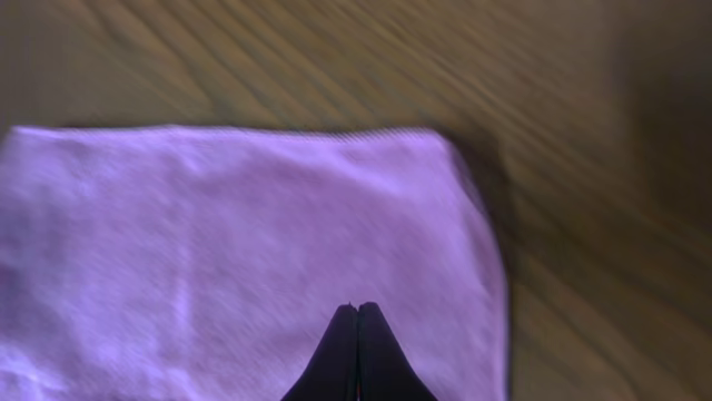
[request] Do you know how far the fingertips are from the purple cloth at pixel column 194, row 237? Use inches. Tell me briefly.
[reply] Close to 5.4 in.
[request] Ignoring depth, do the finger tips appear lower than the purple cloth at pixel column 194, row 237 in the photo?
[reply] Yes.
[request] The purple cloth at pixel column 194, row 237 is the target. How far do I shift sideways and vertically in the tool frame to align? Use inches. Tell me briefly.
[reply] Shift 3.5 in to the left and 1.2 in down.
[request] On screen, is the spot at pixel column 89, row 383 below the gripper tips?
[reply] Yes.
